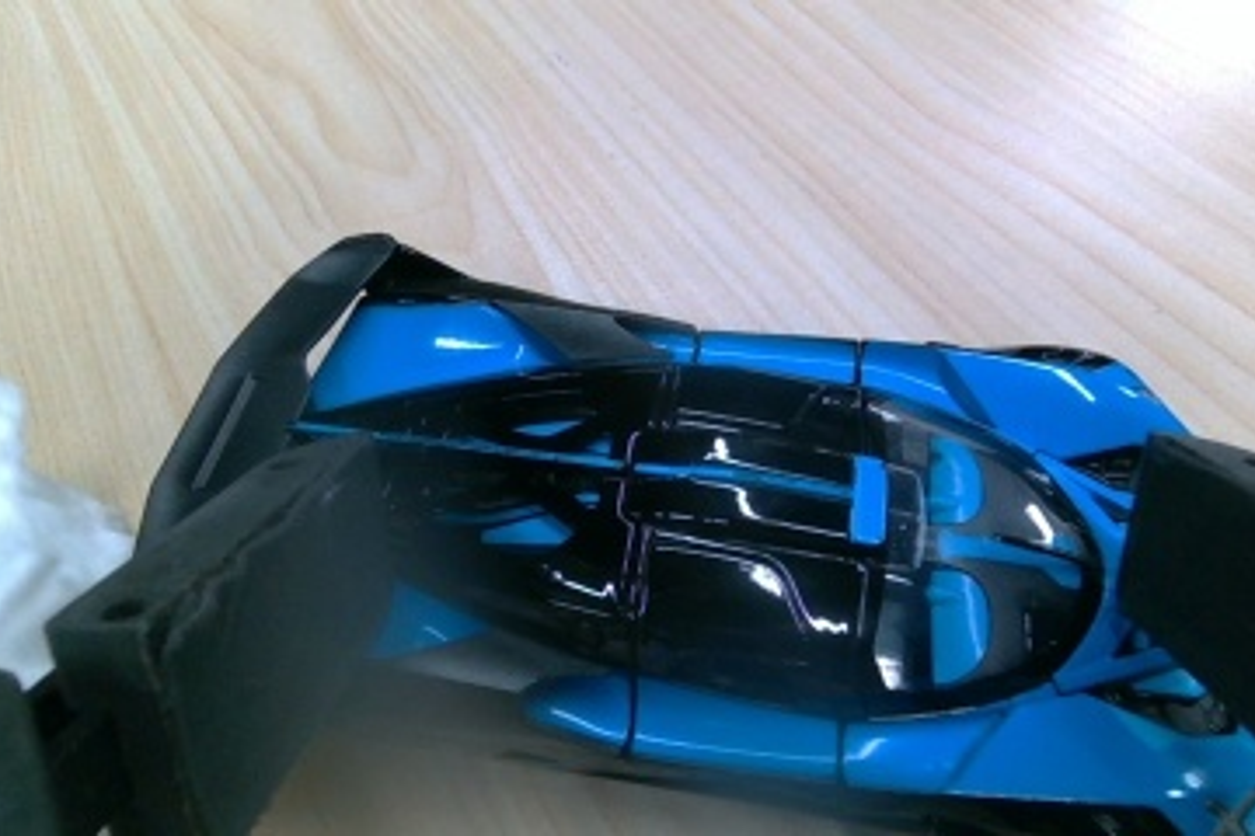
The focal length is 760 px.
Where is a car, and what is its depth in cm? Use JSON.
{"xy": [782, 531], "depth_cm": 8.9}
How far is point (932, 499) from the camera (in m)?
0.100
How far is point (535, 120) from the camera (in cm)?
18.2
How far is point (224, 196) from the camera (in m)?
0.172
